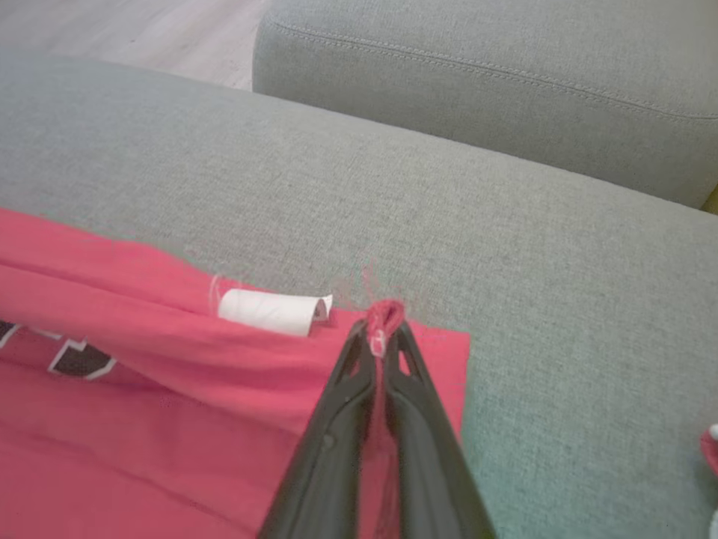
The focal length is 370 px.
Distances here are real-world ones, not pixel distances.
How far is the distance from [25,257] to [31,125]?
0.531 feet

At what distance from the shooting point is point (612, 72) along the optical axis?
1.149ft

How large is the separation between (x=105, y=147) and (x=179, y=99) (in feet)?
0.248

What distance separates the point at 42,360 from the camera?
0.159 m

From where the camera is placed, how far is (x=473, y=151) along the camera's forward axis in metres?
0.268

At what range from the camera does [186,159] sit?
0.794ft

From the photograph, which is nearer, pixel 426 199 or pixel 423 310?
pixel 423 310

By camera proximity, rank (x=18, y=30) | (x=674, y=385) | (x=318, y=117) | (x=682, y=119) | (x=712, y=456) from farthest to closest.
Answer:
(x=18, y=30) → (x=682, y=119) → (x=318, y=117) → (x=674, y=385) → (x=712, y=456)

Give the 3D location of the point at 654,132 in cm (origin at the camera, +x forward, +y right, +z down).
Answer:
(34.8, 28.6, -13.4)

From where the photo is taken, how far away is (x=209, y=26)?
110.7 cm

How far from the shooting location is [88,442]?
13.8 centimetres

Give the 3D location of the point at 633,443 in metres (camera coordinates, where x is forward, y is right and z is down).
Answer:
(0.139, 0.113, 0.071)

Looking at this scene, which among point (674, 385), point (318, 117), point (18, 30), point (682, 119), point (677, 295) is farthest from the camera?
point (18, 30)

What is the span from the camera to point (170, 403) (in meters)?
0.147

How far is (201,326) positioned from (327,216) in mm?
98

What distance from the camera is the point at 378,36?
1.314 ft

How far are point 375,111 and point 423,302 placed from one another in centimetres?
31.6

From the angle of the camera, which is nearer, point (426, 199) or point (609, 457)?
point (609, 457)

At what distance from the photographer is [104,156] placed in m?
0.246

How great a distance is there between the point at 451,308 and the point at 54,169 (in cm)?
25.7

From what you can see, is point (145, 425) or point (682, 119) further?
point (682, 119)

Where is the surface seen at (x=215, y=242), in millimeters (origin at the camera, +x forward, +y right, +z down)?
(199, -75, -14)

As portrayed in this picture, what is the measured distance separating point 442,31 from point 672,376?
0.377 m
